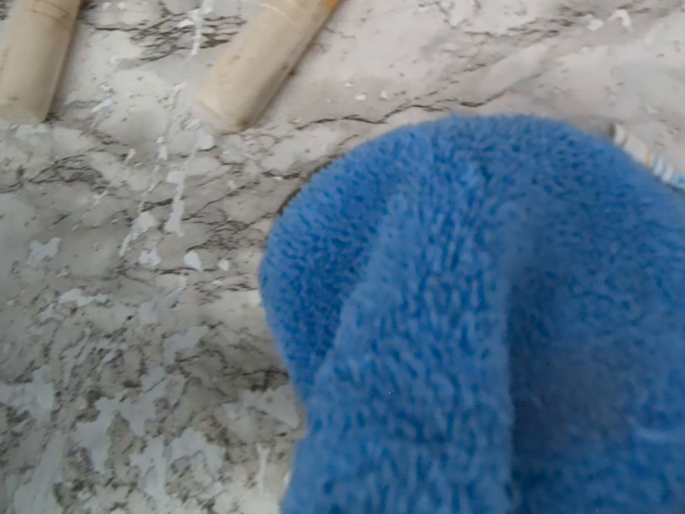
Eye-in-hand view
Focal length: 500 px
(1) Estimate depth: the point at (161, 428). Use cm.
Solution: Approx. 20.2 cm.
(2) Less than 9 cm from the camera: is that where the point at (379, 54) is? (yes/no)
Solution: No.
(3) What's the z-distance of the point at (364, 4) from the camera? Use cm.
Solution: Approx. 20.8 cm.
